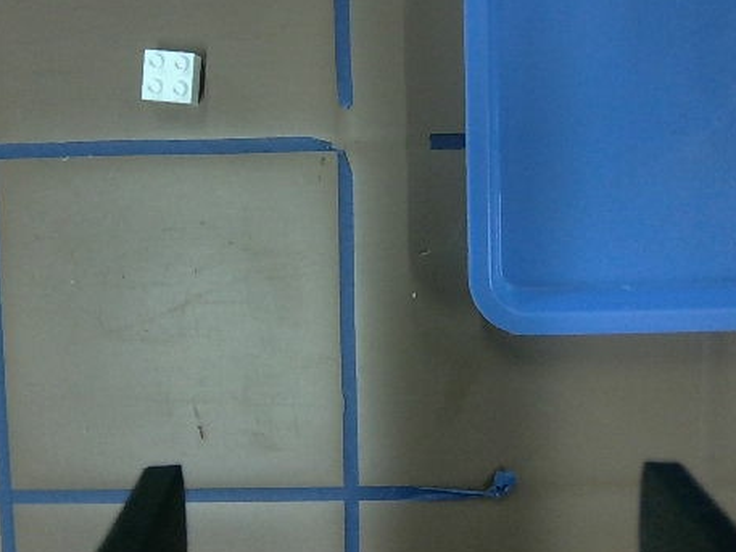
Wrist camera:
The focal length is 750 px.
Going by the hand-eye camera, the hand must shift toward the tray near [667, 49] up.
The side-to-side move that centers the gripper on the tray is 18.4 centimetres to the right.
Ignoring sideways offset, the tray is ahead of the fingertips along the gripper's pointing direction by 33.9 centimetres.
